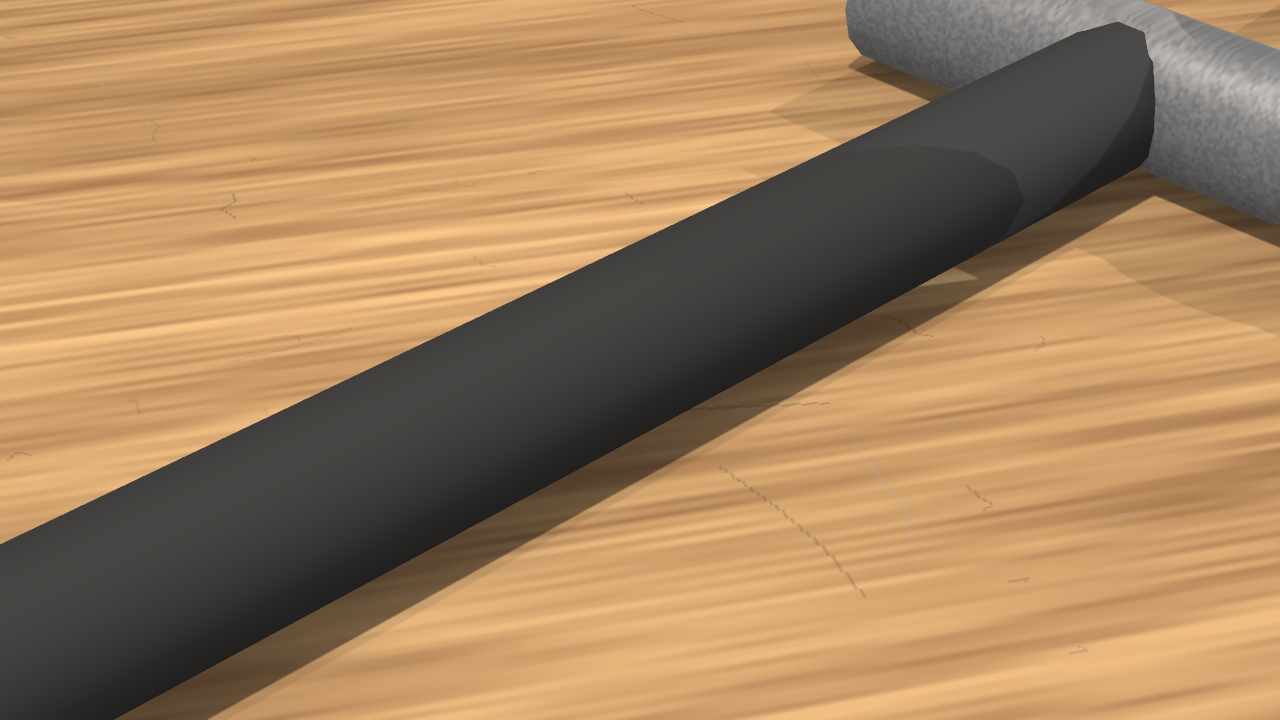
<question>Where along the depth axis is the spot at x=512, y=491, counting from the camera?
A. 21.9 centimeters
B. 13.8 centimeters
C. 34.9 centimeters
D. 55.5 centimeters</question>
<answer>C</answer>
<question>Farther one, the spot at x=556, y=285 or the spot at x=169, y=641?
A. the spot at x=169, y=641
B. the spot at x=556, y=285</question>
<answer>B</answer>
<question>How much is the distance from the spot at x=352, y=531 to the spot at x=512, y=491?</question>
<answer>2.8 centimeters</answer>
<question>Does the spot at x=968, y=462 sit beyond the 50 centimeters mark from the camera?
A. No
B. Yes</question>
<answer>A</answer>
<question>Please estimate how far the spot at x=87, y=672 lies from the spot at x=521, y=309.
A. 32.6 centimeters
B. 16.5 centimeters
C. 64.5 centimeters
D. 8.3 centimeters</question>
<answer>D</answer>
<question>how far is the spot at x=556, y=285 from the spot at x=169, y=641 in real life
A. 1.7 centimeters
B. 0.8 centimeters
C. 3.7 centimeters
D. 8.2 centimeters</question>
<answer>D</answer>
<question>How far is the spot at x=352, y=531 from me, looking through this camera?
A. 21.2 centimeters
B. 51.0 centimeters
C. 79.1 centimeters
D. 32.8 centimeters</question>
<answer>D</answer>
